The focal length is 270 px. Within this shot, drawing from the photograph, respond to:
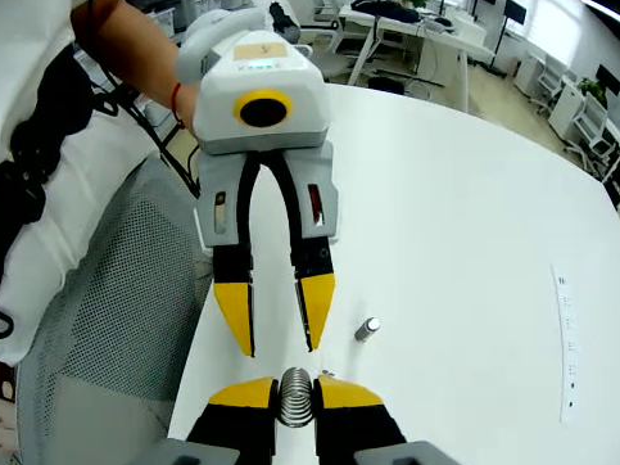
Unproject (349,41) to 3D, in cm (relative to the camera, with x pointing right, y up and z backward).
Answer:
(34.2, 156.8, -179.9)

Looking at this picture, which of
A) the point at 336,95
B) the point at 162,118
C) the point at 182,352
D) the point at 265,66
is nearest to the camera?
the point at 265,66

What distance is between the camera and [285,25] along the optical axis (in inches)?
59.48

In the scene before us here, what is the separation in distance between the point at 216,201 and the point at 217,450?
0.450ft

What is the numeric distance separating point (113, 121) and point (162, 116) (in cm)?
179.5

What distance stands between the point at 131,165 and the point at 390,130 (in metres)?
0.494

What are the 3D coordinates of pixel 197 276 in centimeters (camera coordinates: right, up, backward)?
(-15.8, -6.1, -35.3)

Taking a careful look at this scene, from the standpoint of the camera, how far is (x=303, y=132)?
0.487 ft

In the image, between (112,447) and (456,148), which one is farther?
(456,148)

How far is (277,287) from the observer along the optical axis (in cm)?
33.6

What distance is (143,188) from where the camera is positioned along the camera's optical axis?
0.270 metres

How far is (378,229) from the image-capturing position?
0.390 meters

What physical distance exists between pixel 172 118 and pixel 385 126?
1.756 m

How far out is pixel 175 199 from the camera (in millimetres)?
308

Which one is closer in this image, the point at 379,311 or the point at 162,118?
the point at 379,311

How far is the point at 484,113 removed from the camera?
2.189 metres

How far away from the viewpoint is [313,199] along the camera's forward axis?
6.51 inches

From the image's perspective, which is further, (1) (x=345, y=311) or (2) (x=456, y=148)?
(2) (x=456, y=148)

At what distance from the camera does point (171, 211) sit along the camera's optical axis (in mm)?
309

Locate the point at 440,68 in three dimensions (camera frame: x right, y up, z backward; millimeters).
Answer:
(1394, 1754, -2238)

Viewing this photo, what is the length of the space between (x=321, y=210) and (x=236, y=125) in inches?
2.78

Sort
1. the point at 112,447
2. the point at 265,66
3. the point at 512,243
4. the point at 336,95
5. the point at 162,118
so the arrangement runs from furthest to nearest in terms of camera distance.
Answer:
the point at 162,118 > the point at 336,95 > the point at 512,243 > the point at 112,447 > the point at 265,66

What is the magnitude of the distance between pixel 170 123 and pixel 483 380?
2.114 metres
